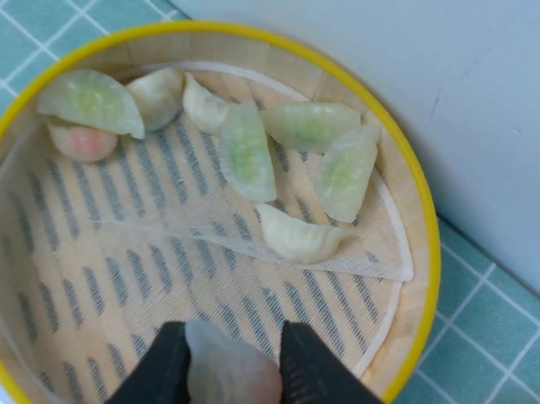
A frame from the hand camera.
Give the true size of the pale whitish dumpling at pixel (86, 98) along its longest axis. In inches, please.
roughly 2.1 inches
Measure the pinkish dumpling at pixel (86, 143) for me, longest side. In inches, please.
roughly 1.4 inches
Estimate the pale whitish dumpling at pixel (86, 98)'s real width, not how big it looks in the image. In inches, please.
roughly 1.2 inches
The pinkish dumpling at pixel (86, 143) width (inches)?
roughly 0.8 inches
